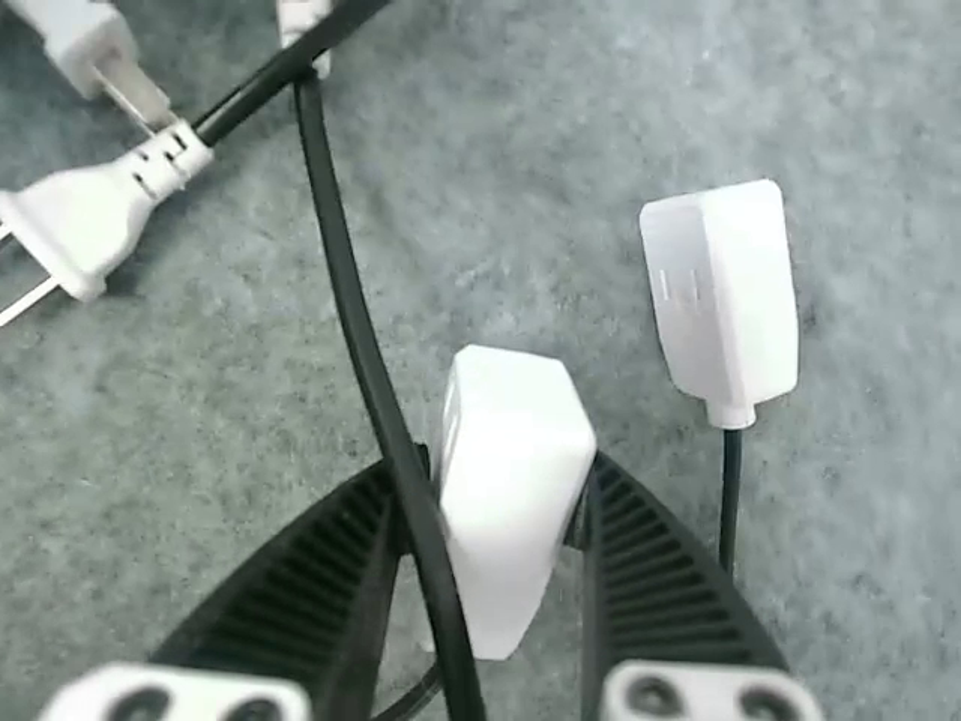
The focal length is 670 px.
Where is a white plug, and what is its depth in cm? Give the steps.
Location: (715, 244)
Edge pixels: (707, 191), (747, 425)
Size in the image = sqrt((747 - 707)^2 + (425 - 191)^2) = 237 px
Actual size ≈ 5.6 cm
Distance = focal length * actual size / size in the image = 670 * 5.6 / 237 = 15.8 cm
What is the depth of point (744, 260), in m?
0.147
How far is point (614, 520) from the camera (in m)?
0.110
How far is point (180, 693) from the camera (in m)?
0.071
